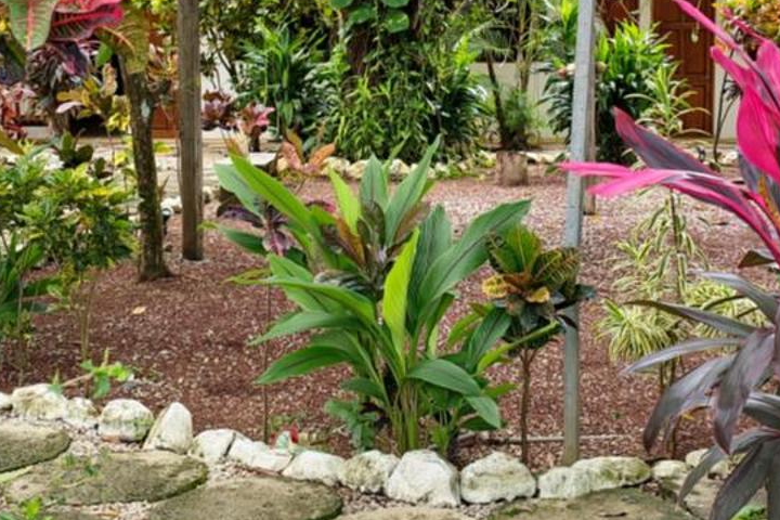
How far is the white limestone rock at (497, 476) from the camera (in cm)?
252.3
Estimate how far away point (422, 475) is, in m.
2.53
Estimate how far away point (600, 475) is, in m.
2.55
